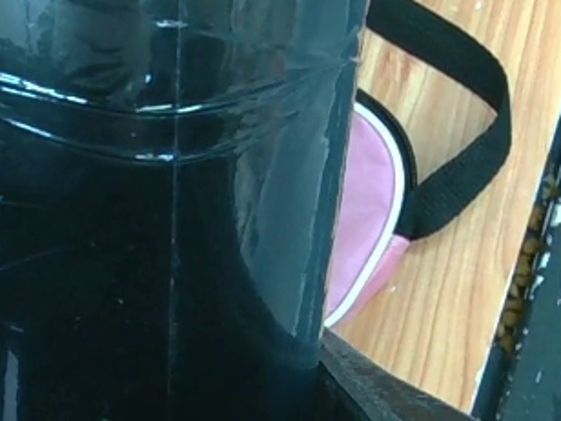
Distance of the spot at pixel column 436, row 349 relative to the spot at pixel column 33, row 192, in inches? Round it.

10 inches

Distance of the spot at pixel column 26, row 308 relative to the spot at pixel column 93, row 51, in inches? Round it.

1 inch

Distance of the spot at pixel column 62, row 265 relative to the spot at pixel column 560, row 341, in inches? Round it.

10 inches

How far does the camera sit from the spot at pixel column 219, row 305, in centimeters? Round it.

9 centimeters

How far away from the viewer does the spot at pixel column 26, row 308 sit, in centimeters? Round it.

8 centimeters

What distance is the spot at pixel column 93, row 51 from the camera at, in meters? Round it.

0.08 meters

